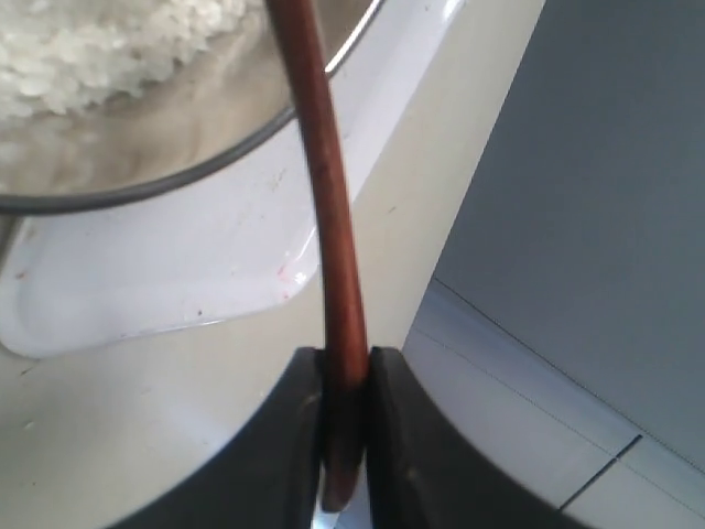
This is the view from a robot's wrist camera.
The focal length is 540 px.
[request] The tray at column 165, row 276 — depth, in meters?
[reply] 0.227
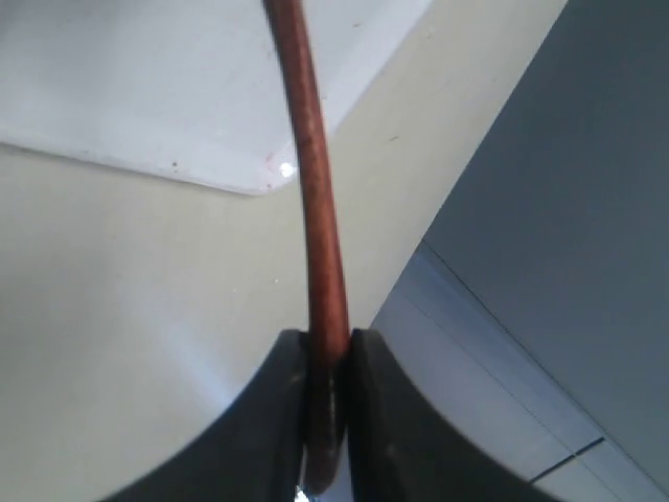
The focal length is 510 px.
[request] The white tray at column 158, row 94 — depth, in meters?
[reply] 0.212
